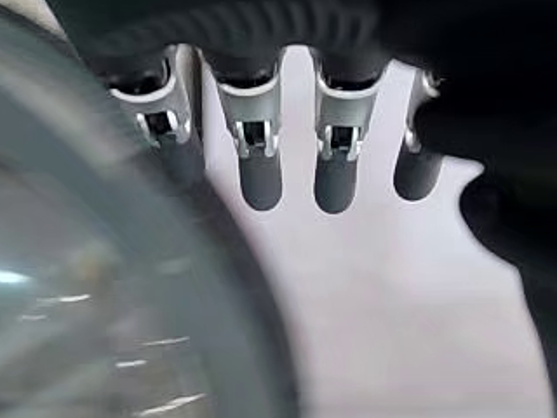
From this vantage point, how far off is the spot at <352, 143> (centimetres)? Depth: 20.8 cm.
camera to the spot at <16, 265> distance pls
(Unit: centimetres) 35.6 cm or so.
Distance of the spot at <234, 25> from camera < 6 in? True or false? True.
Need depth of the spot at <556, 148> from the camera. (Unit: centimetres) Somewhere near 6.3 cm.
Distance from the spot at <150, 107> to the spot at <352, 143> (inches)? Roughly 2.9 in.
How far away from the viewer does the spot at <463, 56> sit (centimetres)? The camera is 6.3 cm from the spot at <463, 56>.
